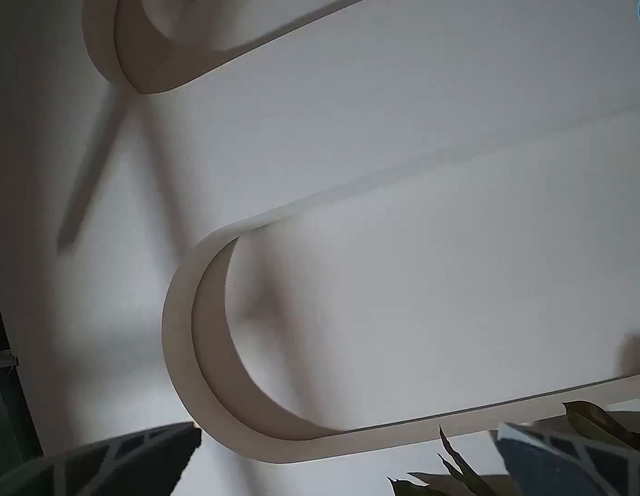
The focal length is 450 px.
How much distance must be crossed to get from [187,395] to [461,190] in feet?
3.855

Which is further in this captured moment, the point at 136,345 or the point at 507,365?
the point at 136,345

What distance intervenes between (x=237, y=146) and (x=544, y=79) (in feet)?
3.000

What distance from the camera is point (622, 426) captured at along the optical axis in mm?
1045

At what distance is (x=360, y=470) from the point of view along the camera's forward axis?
1.300 m

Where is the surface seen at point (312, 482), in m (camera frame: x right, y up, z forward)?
(-0.032, -0.750, 1.354)

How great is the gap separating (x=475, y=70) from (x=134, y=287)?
129.7 cm

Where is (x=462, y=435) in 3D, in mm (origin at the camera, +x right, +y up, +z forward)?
(409, -534, 1200)

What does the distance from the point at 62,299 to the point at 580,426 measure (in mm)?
1803

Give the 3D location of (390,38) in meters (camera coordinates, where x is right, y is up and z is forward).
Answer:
(0.198, 0.606, 1.292)

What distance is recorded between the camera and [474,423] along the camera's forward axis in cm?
124.9

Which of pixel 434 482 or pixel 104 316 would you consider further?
pixel 104 316

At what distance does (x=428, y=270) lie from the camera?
1422 millimetres

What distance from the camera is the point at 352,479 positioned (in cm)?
131.0

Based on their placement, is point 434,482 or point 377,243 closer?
point 434,482

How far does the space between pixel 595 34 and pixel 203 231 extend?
1287 millimetres

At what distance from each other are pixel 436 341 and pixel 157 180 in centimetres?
108.0

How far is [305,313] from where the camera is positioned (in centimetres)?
156.4

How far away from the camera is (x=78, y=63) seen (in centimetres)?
167.0

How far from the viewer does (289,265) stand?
1584mm

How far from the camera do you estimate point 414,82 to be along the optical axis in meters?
1.269
